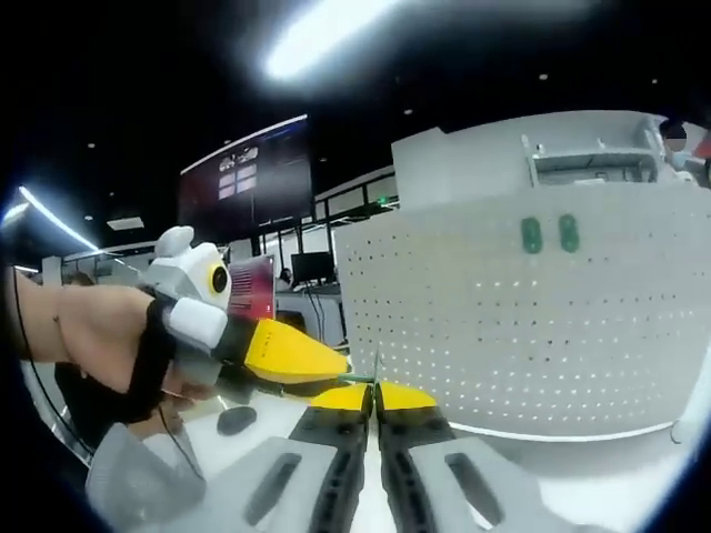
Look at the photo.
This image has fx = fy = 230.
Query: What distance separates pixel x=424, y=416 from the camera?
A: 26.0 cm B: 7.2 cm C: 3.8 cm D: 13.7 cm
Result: B
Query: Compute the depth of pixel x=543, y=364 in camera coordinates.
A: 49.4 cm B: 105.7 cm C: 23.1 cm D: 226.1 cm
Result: C
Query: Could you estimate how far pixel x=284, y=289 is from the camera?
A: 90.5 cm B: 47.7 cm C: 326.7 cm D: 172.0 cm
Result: C
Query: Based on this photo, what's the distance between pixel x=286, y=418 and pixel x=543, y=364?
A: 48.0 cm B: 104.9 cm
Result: A
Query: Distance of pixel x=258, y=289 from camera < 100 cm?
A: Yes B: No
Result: A
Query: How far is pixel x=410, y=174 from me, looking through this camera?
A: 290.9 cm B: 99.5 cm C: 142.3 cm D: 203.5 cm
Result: A
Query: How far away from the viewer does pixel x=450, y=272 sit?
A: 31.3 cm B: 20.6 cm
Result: A
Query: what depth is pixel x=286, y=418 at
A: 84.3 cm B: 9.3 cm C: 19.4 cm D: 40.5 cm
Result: D
